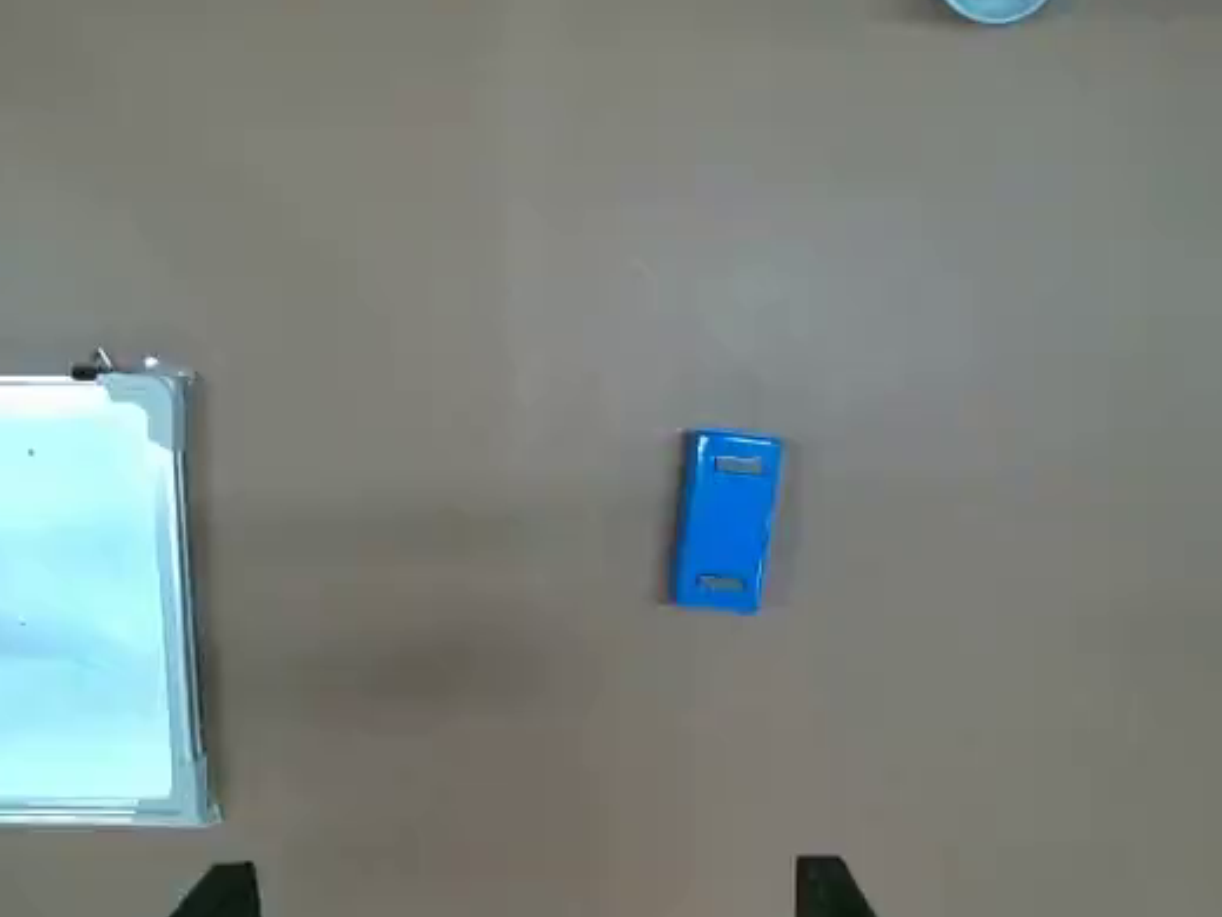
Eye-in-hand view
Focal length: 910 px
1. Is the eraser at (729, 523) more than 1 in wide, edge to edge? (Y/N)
Y
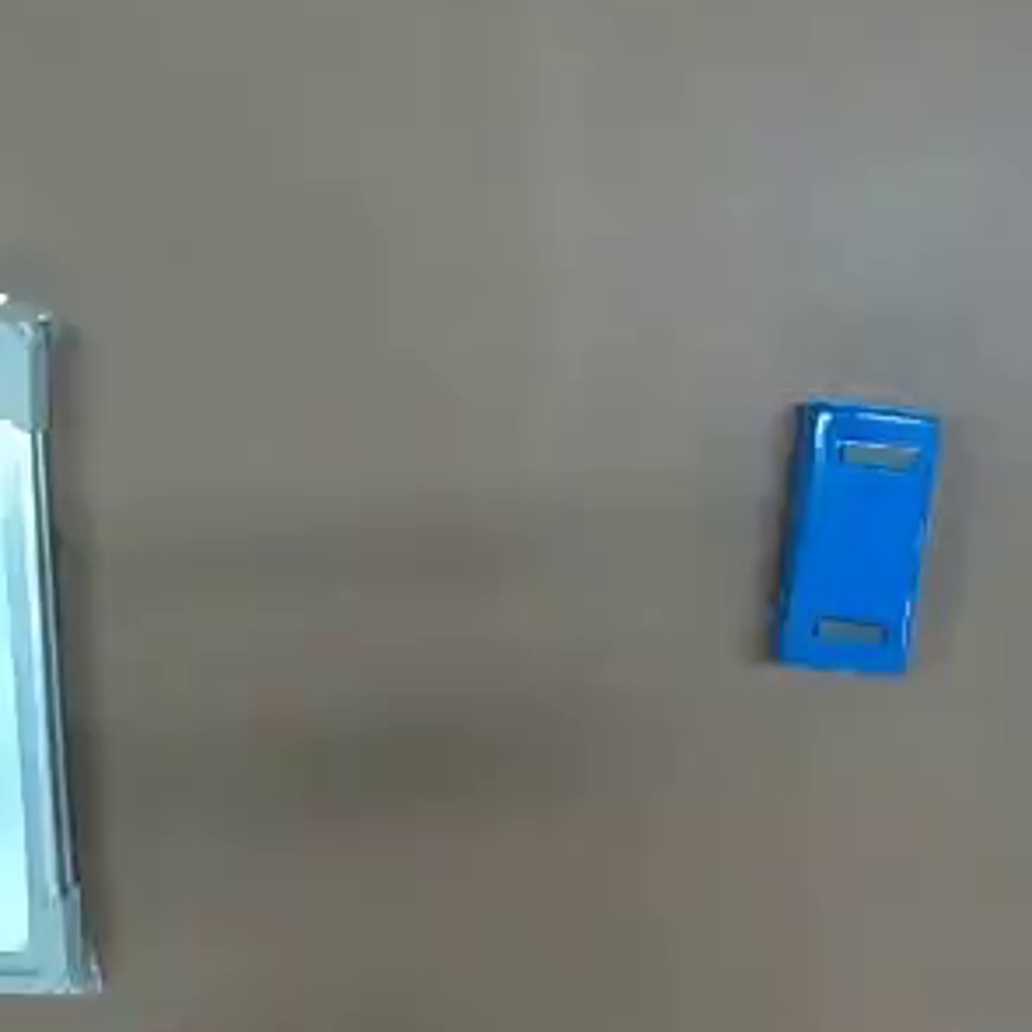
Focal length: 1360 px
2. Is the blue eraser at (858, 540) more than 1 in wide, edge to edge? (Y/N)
Y
